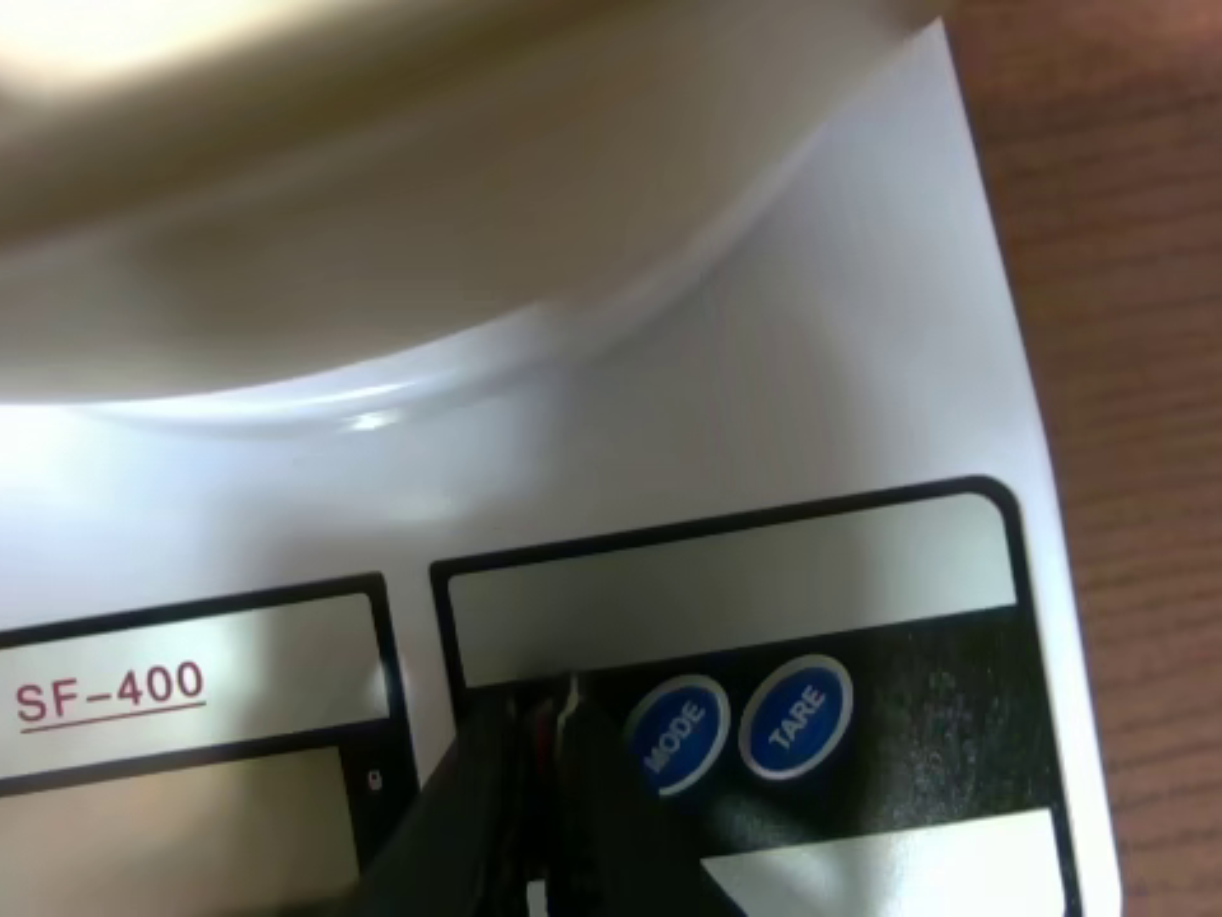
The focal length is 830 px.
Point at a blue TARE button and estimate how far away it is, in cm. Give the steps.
Pixel: (800, 709)
Edges: (749, 765), (845, 669)
Apparent span = sqrt((845 - 749)^2 + (765 - 669)^2) = 136 px
Real span: about 1.5 cm
Depth = focal length * real span / apparent span = 830 * 1.5 / 136 = 9.2 cm
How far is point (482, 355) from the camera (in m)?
0.096
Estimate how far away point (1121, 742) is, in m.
0.109
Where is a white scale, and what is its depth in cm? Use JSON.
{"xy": [731, 505], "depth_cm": 9.4}
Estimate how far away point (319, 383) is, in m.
0.096
